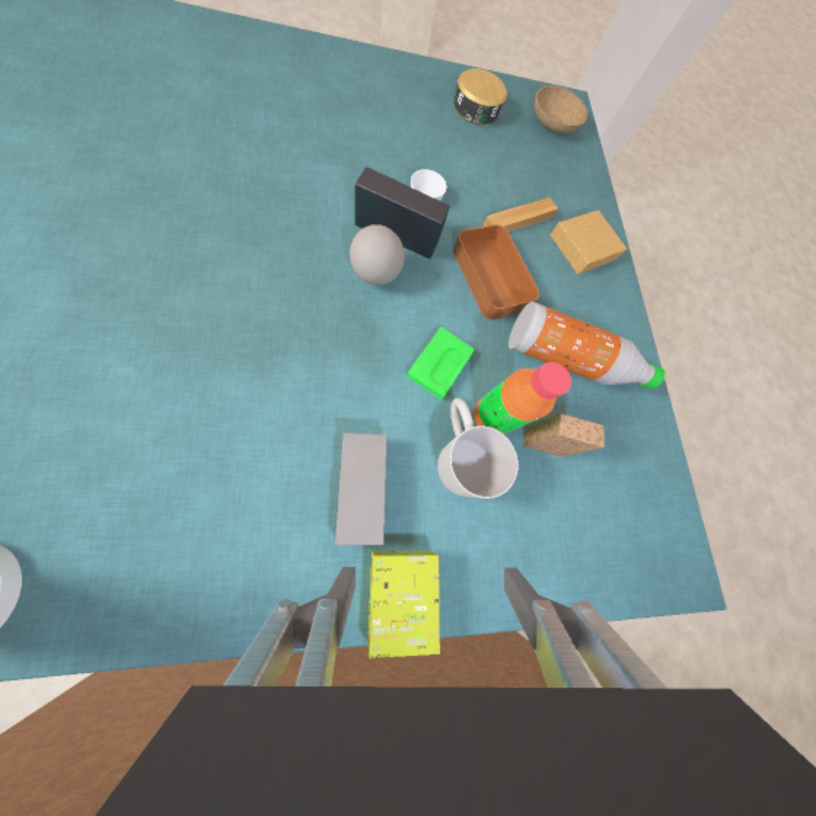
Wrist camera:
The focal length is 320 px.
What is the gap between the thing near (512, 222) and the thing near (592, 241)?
3 cm
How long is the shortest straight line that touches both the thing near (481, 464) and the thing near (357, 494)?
6 cm
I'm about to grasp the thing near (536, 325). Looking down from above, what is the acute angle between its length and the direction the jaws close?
18 deg
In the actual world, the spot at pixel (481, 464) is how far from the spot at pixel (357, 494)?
15 cm
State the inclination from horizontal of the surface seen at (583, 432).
1 deg
